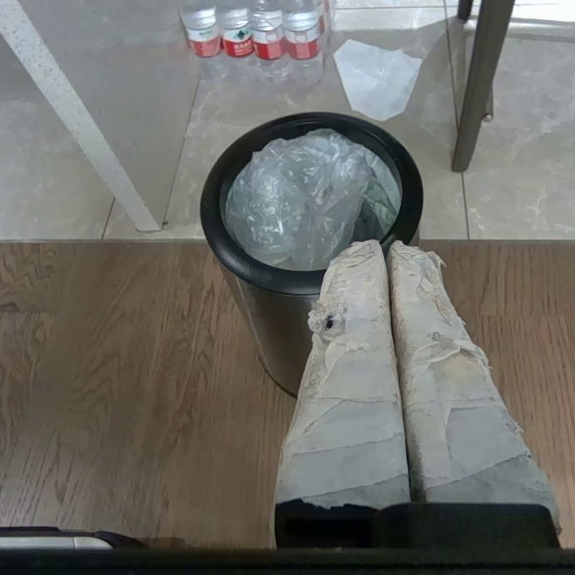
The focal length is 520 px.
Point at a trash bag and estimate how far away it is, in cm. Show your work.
Position in the image: (315, 196)
Edges: (234, 238), (382, 161)
Apparent size = √((382 − 234)² + (238 − 161)²) = 167 px
Real size ≈ 17.1 cm
Depth = focal length × real size ÷ apparent size = 520 × 17.1 ÷ 167 = 53.2 cm
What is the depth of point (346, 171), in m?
0.523
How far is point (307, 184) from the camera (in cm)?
49.7
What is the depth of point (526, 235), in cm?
83.7
